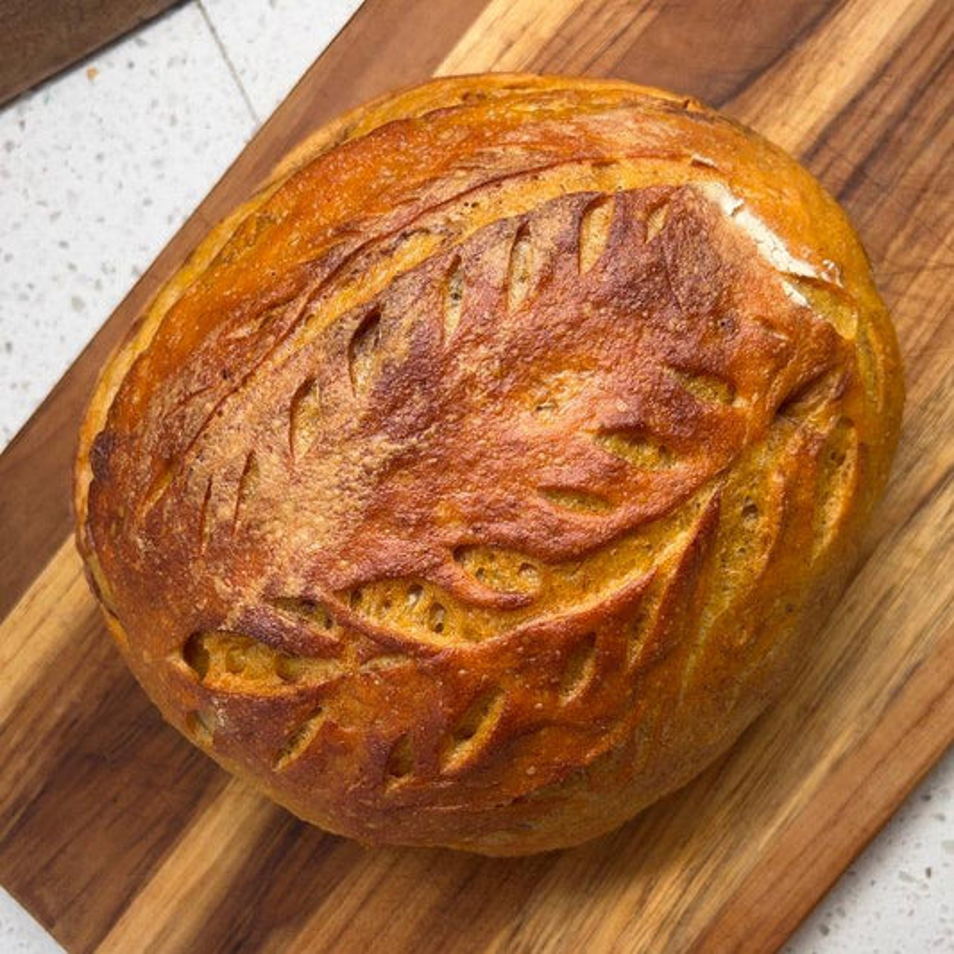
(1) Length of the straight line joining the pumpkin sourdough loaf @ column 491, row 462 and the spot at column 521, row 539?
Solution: 2.3 cm
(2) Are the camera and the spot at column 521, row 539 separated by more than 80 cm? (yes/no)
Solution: no
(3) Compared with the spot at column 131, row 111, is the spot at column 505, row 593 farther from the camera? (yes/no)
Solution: no
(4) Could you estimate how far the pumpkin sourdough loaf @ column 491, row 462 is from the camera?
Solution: 53.7 cm
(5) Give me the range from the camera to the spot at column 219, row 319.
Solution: 56.0 cm
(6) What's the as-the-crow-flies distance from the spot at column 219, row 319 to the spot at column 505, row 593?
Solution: 11.4 cm
